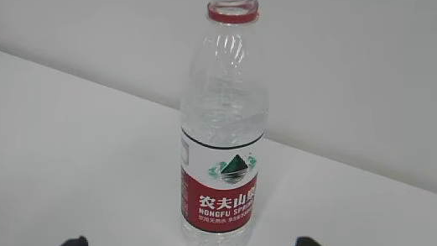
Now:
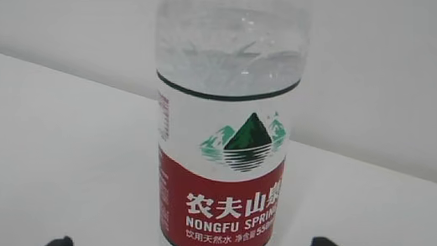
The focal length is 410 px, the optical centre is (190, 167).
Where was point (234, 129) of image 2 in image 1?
[226, 163]
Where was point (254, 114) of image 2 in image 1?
[237, 155]
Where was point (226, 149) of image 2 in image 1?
[222, 173]
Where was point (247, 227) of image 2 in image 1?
[235, 213]
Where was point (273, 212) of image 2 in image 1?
[250, 203]
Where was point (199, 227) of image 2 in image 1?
[206, 214]
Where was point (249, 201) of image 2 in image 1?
[236, 199]
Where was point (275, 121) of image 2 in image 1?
[249, 157]
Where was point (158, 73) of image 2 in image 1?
[183, 129]
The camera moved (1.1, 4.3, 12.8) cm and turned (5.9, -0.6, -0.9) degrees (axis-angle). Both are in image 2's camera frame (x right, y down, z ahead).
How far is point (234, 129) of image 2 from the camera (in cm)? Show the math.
Same point in image 1: (226, 163)
Lens distortion: small
Without the rotation = (226, 163) rotated by (-5.9, 0.6, 0.9) degrees = (230, 206)
Disparity in y = 206 − 129 = 77 px
Pixels from centre = 206 − 167 = 39 px
Depth = (focal length × move down − pixels from centre × move ahead) / disparity = (410 × 4.3 − 39 × 12.8) / 77 = (1763 − 499.2) / 77 = 1263.8 / 77 = 16.4 cm
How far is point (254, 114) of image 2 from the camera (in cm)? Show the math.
Same point in image 1: (237, 155)
Lens distortion: small
Without the rotation = (237, 155) rotated by (-5.9, 0.6, 0.9) degrees = (241, 198)
Disparity in y = 198 − 114 = 84 px
Pixels from centre = 198 − 167 = 31 px
Depth = (focal length × move down − pixels from centre × move ahead) / disparity = (410 × 4.3 − 31 × 12.8) / 84 = (1763 − 396.8) / 84 = 1366.2 / 84 = 16.3 cm
